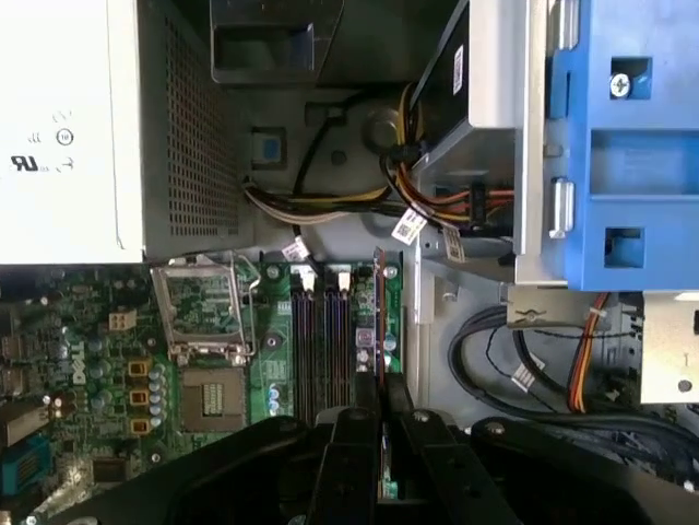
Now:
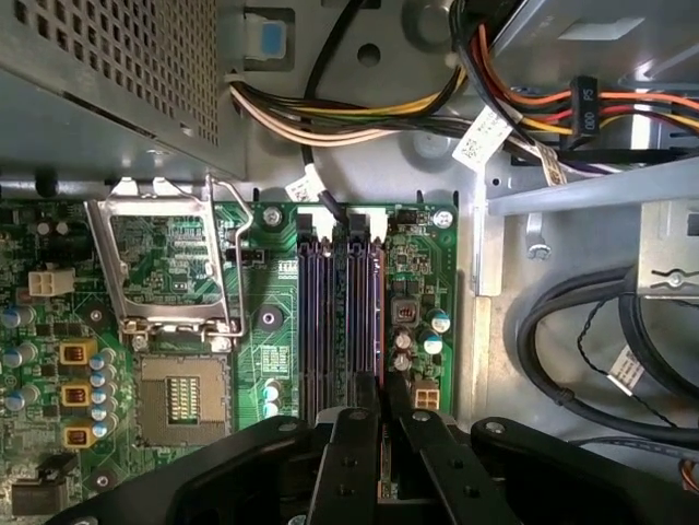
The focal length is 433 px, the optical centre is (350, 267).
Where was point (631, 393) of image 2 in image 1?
[527, 390]
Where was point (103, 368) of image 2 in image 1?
[157, 378]
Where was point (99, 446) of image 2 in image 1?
[153, 433]
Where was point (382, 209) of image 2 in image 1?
[349, 266]
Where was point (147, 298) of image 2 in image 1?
[187, 328]
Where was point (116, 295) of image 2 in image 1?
[167, 329]
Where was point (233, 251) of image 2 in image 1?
[247, 297]
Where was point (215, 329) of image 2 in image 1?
[235, 350]
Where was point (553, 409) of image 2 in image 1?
[475, 403]
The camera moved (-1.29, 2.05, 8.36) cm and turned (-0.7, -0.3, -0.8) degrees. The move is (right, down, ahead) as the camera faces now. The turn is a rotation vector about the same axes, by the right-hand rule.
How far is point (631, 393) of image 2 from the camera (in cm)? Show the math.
Match in image 1: (527, 390)
Lens distortion: small
With the camera's turn undone = (527, 390) rotated by (0.7, 0.3, 0.8) degrees = (527, 387)
Disparity in x = 527 - 631 = -104 px
Pixels from centre = 527 - 350 = 177 px
Depth = (focal length × move right - pixels from centre × move ahead) / disparity = (433 × (-1.29) - 177 × 8.36) / (-104) = (-558.57 - 1479.72) / (-104) = -2038.29 / (-104) = 19.6 cm
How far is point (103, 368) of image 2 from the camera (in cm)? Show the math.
Match in image 1: (157, 378)
Lens distortion: small
With the camera's turn undone = (157, 378) rotated by (0.7, 0.3, 0.8) degrees = (159, 369)
Disparity in x = 159 - 103 = 56 px
Pixels from centre = 159 - 350 = -191 px
Depth = (focal length × move right - pixels from centre × move ahead) / disparity = (433 × (-1.29) - (-191) × 8.36) / 56 = (-558.57 - (-1596.76)) / 56 = 1038.19 / 56 = 18.5 cm
